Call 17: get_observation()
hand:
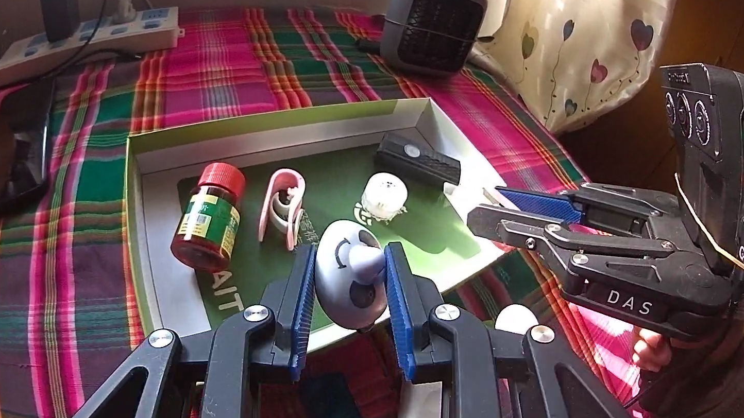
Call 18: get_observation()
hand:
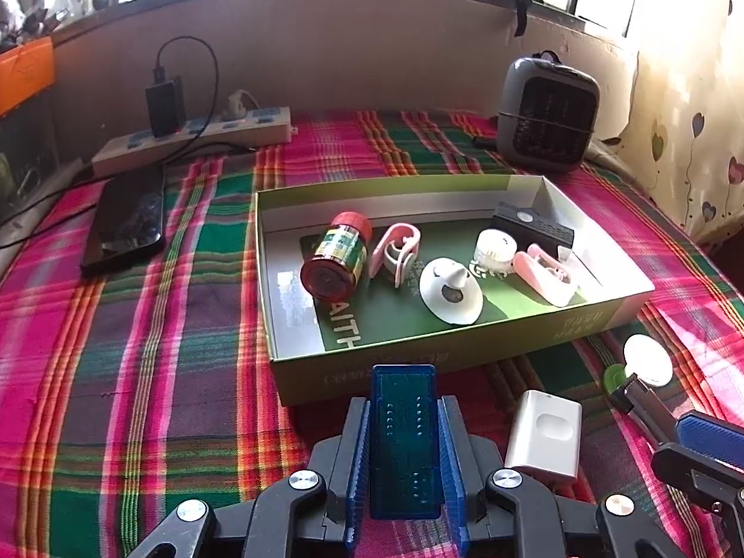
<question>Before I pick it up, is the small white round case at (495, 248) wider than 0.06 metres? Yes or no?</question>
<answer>No</answer>
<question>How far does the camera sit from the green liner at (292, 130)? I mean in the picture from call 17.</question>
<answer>The camera is 0.219 metres from the green liner at (292, 130).</answer>
